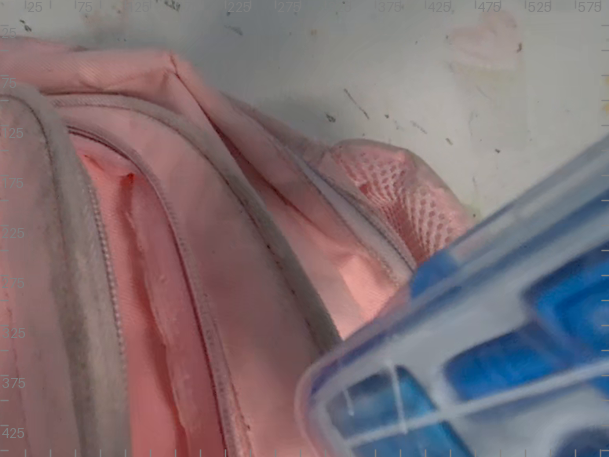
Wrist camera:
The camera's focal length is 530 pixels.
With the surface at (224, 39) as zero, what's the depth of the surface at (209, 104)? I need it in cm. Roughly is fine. Approx. -11 cm
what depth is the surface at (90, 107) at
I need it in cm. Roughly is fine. Approx. 15 cm
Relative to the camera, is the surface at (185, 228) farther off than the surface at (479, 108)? No
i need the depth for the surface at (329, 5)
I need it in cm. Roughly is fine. Approx. 30 cm
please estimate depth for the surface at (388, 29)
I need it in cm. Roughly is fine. Approx. 31 cm
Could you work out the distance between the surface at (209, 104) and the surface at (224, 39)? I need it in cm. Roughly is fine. Approx. 12 cm
